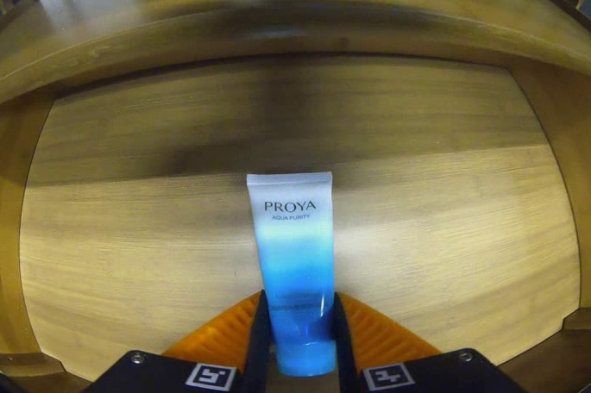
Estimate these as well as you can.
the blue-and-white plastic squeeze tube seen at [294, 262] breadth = 3 cm.
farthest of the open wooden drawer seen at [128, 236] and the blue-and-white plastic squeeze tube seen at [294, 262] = The open wooden drawer.
